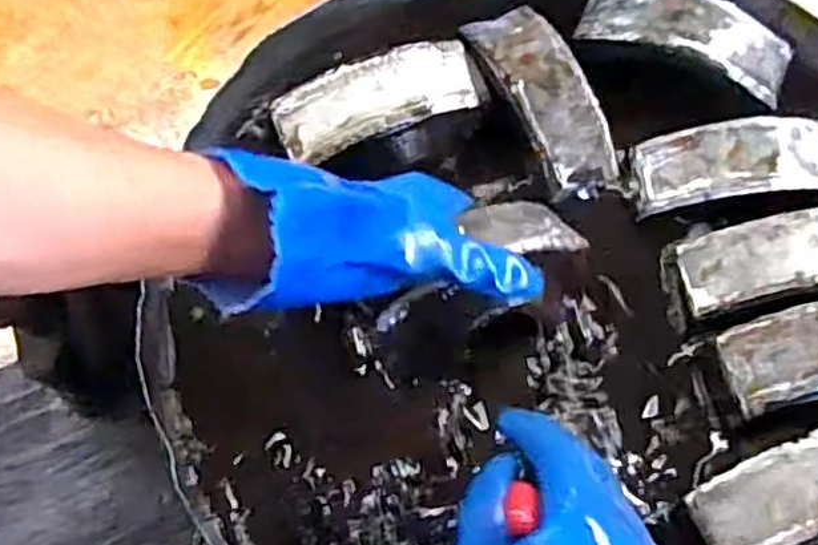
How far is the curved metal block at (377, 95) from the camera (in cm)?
60.9
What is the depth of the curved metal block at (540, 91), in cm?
62.3
